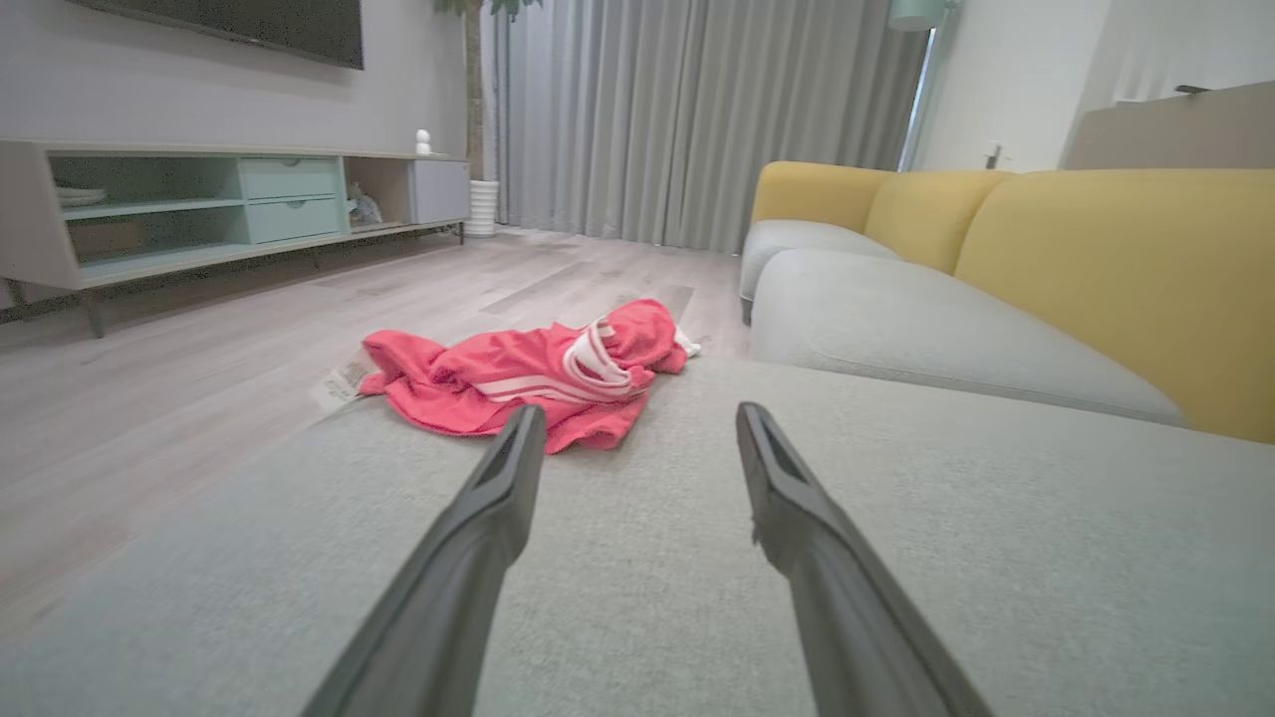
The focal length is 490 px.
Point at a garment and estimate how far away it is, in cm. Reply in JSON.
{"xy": [518, 373], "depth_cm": 37.2}
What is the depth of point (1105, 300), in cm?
89.2
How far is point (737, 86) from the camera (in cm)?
326.7
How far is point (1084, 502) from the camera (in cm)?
30.6
